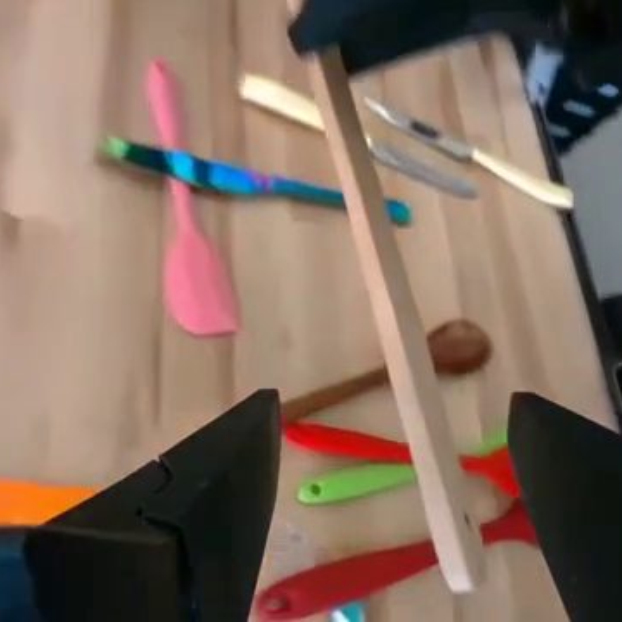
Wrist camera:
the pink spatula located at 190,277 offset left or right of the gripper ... left by 4.2 inches
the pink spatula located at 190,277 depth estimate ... 13.5 inches
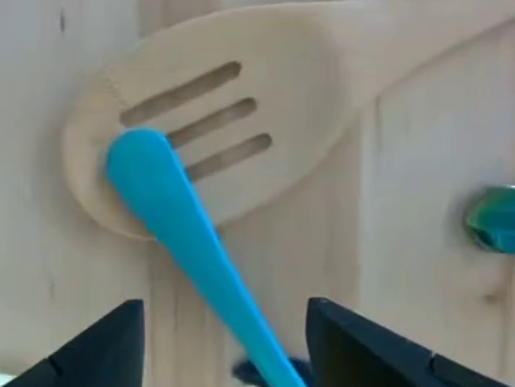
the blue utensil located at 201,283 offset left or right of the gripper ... left by 0.3 inches
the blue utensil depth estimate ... 5.7 inches
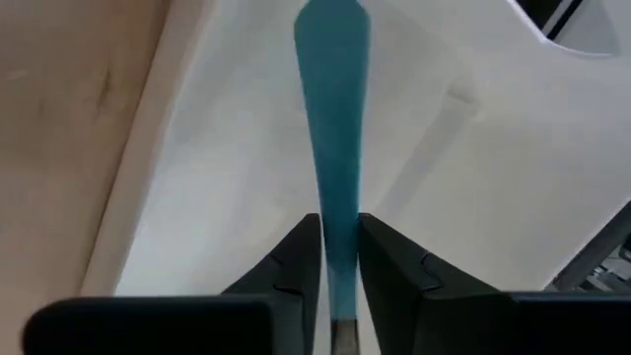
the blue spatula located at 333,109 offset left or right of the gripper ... left by 0.2 inches
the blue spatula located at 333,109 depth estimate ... 3.0 inches
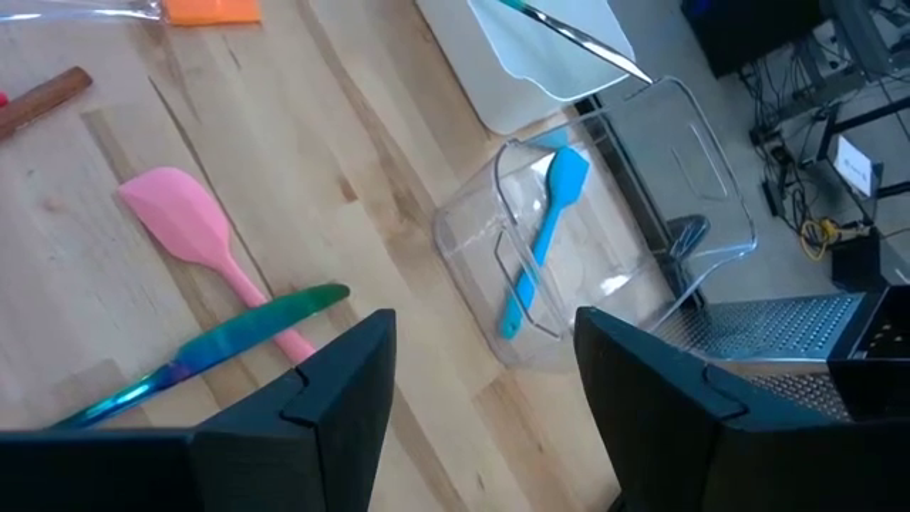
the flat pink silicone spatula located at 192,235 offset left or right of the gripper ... left by 6.6 inches
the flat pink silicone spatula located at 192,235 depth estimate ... 11.0 inches
